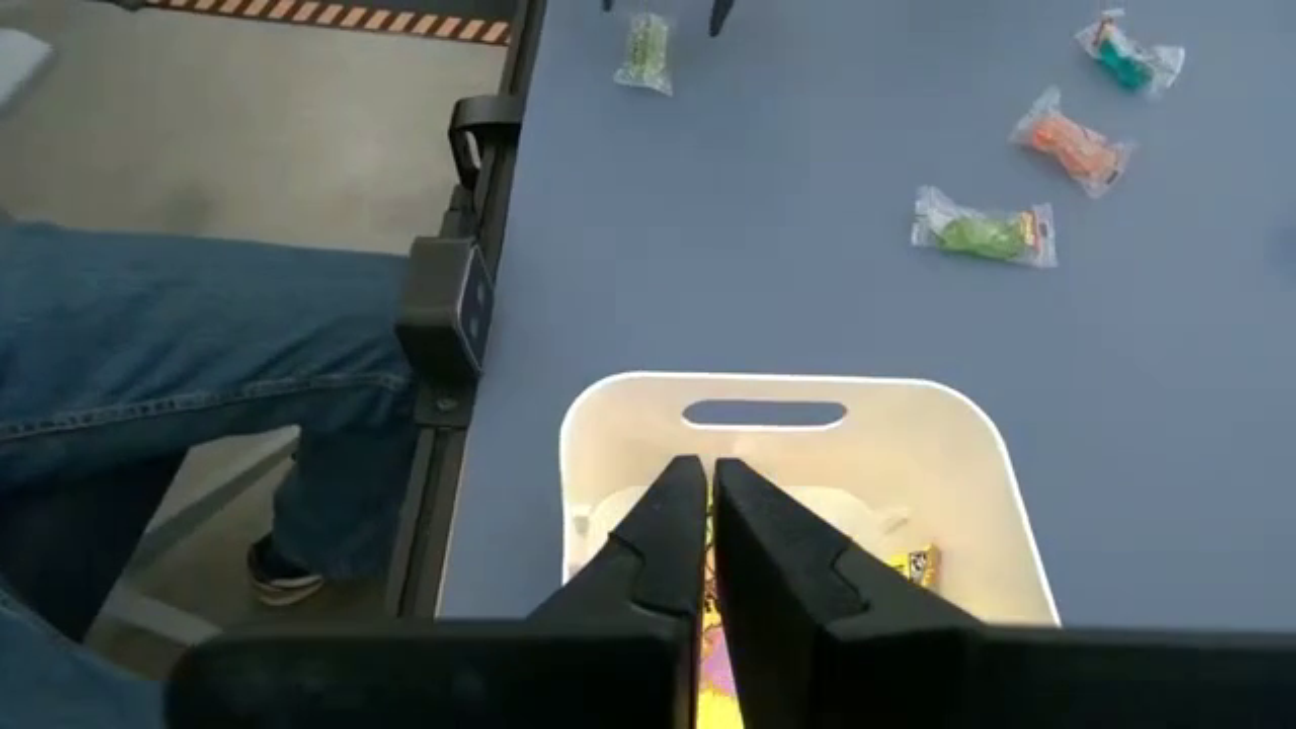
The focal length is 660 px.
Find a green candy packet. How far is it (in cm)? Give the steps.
Pixel: (1005, 235)
Endpoints: (916, 216), (1054, 237)
Size in the image = sqrt((1054 - 916)**2 + (237 - 216)**2) = 140 px
True size ~ 8.0 cm
Distance from the camera = focal length * true size / size in the image = 660 * 8.0 / 140 = 37.7 cm
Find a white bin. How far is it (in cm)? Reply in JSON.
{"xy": [906, 464], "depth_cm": 23.8}
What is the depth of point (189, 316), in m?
0.530
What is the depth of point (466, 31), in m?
1.755
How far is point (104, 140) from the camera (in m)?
1.443
